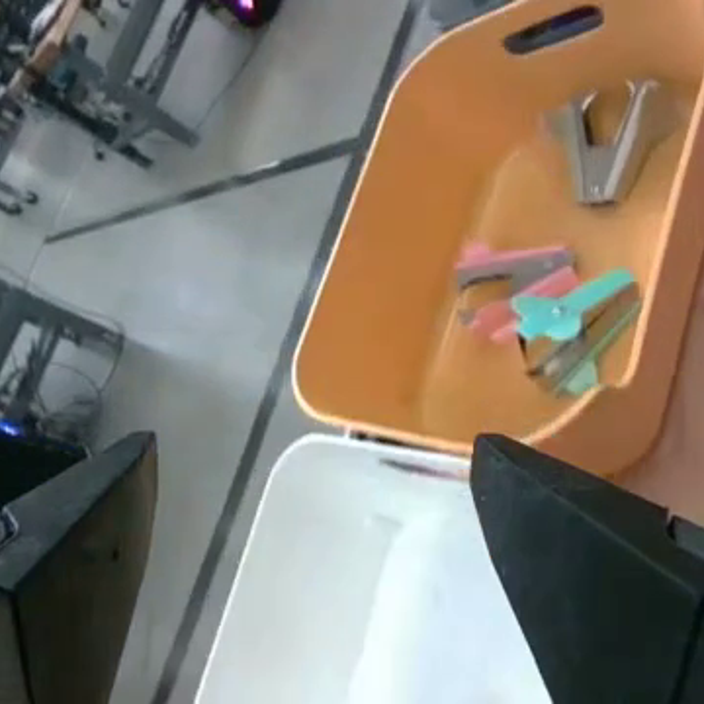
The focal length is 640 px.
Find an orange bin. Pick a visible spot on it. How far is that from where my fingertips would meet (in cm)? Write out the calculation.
Where the fingertips would meet: at (332, 468), depth ~ 11.0 cm
Orange bin: at (429, 294), depth ~ 33.7 cm
Ahead = object depth - fingertip depth = 33.7 - 11.0 = 22.7 cm
Right of the fingertips ~ 7.2 cm
Down from the fingertips ~ -5.3 cm
Straight-line distance = sqrt(ahead**2 + right**2 + down**2) = sqrt(22.7**2 + 7.2**2 + (-5.3)**2) = 24.4 cm
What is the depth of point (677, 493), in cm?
22.6
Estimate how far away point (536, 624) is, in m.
0.09
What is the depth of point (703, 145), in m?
0.23
